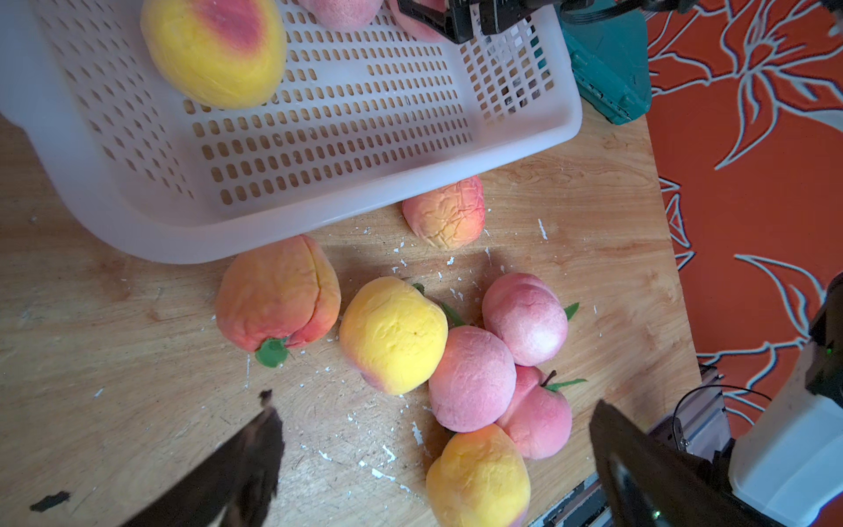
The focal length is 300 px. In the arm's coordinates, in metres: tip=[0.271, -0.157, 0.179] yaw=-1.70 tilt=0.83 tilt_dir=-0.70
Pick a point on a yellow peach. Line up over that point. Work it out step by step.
Yellow peach: at (478, 480)
Spot straight below the gripper: (320, 362)
Error right in the image ~ 0.100 m
Error up in the image ~ -0.075 m
Image right, in the arm's axes = (cos(yaw), sin(yaw)) = (cos(-1.70), sin(-1.70)) = (-0.129, -0.992)
Image up, in the arm's axes = (-sin(yaw), cos(yaw)) = (0.992, -0.129)
Move = error right * image right + error up * image up = 0.100 * (-0.129, -0.992) + (-0.075) * (0.992, -0.129) = (-0.087, -0.090) m
Target = tip + move = (0.271, -0.157) + (-0.087, -0.090) = (0.184, -0.247) m
Length of the move = sqrt((-0.087)**2 + (-0.090)**2) = 0.125 m
Lined up already (within 0.02 m)? 0.125 >= 0.02, so no
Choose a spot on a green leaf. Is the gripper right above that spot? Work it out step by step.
Green leaf: at (270, 355)
Spot straight below the gripper: (320, 362)
Error right in the image ~ -0.038 m
Error up in the image ~ 0.010 m
Image right, in the arm's axes = (cos(yaw), sin(yaw)) = (cos(-1.70), sin(-1.70)) = (-0.129, -0.992)
Image up, in the arm's axes = (-sin(yaw), cos(yaw)) = (0.992, -0.129)
Move = error right * image right + error up * image up = -0.038 * (-0.129, -0.992) + 0.010 * (0.992, -0.129) = (0.015, 0.036) m
Target = tip + move = (0.271, -0.157) + (0.015, 0.036) = (0.286, -0.121) m
Length of the move = sqrt(0.015**2 + 0.036**2) = 0.039 m
Lined up (within 0.02 m)? 0.039 >= 0.02, so no
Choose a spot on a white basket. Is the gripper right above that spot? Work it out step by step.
White basket: at (390, 116)
Spot straight below the gripper: (320, 362)
Error right in the image ~ 0.050 m
Error up in the image ~ 0.213 m
Image right, in the arm's axes = (cos(yaw), sin(yaw)) = (cos(-1.70), sin(-1.70)) = (-0.129, -0.992)
Image up, in the arm's axes = (-sin(yaw), cos(yaw)) = (0.992, -0.129)
Move = error right * image right + error up * image up = 0.050 * (-0.129, -0.992) + 0.213 * (0.992, -0.129) = (0.205, -0.077) m
Target = tip + move = (0.271, -0.157) + (0.205, -0.077) = (0.476, -0.234) m
Length of the move = sqrt(0.205**2 + (-0.077)**2) = 0.219 m
Lined up (within 0.02 m)? 0.219 >= 0.02, so no
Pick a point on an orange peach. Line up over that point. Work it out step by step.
Orange peach: at (446, 213)
Spot straight below the gripper: (320, 362)
Error right in the image ~ 0.079 m
Error up in the image ~ 0.110 m
Image right, in the arm's axes = (cos(yaw), sin(yaw)) = (cos(-1.70), sin(-1.70)) = (-0.129, -0.992)
Image up, in the arm's axes = (-sin(yaw), cos(yaw)) = (0.992, -0.129)
Move = error right * image right + error up * image up = 0.079 * (-0.129, -0.992) + 0.110 * (0.992, -0.129) = (0.099, -0.093) m
Target = tip + move = (0.271, -0.157) + (0.099, -0.093) = (0.370, -0.250) m
Length of the move = sqrt(0.099**2 + (-0.093)**2) = 0.136 m
Lined up already (within 0.02 m)? 0.136 >= 0.02, so no
